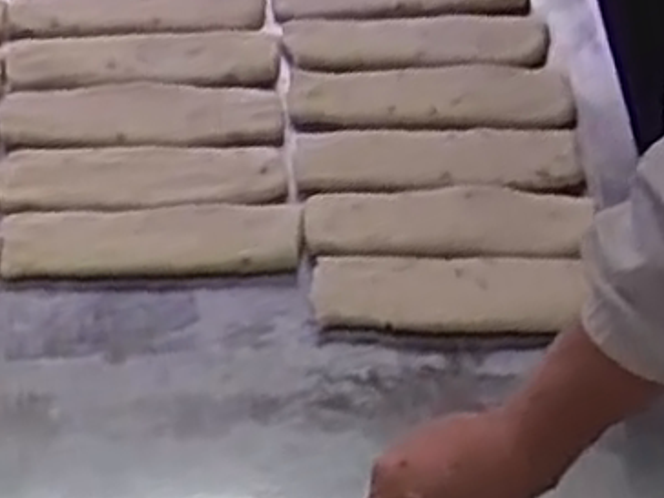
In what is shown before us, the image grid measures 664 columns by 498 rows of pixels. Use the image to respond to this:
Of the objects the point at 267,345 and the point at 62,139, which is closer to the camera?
the point at 267,345

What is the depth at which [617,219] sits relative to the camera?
610 mm

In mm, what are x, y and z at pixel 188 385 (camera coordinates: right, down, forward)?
(-89, 85, 801)

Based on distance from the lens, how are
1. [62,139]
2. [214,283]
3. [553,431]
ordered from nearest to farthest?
[553,431] → [214,283] → [62,139]

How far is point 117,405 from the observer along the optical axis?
78.5cm

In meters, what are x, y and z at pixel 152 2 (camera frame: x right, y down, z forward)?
(-0.141, -0.193, 1.032)

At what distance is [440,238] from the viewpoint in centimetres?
86.6

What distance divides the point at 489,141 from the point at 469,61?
0.288 feet

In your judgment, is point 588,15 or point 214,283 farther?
point 588,15

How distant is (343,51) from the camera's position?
99.0cm

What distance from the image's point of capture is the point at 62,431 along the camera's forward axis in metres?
0.772

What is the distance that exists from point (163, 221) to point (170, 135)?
8.2 centimetres

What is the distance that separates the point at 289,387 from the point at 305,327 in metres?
0.046

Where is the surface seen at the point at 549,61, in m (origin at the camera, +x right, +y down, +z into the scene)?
(0.160, -0.138, 0.978)

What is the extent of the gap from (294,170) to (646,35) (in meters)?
0.659

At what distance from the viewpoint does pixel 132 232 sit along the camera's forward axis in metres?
0.887

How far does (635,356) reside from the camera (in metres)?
0.601

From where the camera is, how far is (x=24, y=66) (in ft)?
3.233

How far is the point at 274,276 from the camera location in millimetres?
859

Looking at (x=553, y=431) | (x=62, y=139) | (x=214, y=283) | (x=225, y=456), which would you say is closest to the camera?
(x=553, y=431)

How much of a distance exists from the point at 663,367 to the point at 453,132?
36.0cm

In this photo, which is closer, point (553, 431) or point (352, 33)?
point (553, 431)

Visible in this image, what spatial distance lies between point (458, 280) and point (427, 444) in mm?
189
